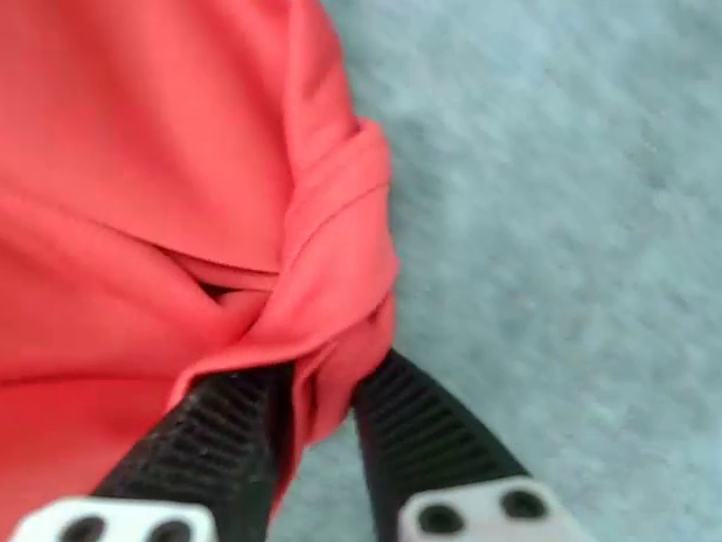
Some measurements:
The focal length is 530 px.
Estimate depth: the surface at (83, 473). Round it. About 12 centimetres.
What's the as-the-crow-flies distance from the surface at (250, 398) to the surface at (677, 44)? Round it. About 13 centimetres.
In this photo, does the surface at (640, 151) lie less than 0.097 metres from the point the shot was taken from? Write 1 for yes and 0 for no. 0
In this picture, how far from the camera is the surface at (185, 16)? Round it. About 10 centimetres.
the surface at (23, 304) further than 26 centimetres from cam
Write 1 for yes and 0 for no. 0
